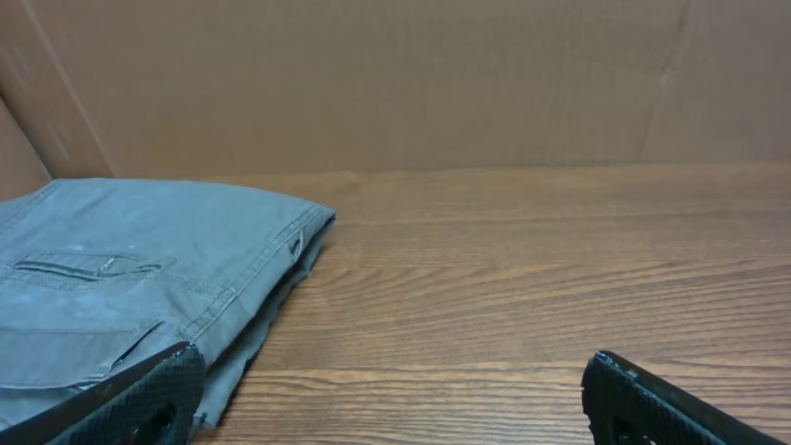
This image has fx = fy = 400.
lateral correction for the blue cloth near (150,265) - left
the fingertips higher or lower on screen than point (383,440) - higher
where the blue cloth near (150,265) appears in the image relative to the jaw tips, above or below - above
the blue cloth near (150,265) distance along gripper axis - 188 millimetres
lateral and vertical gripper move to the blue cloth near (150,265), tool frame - 188 millimetres left, then 89 millimetres down
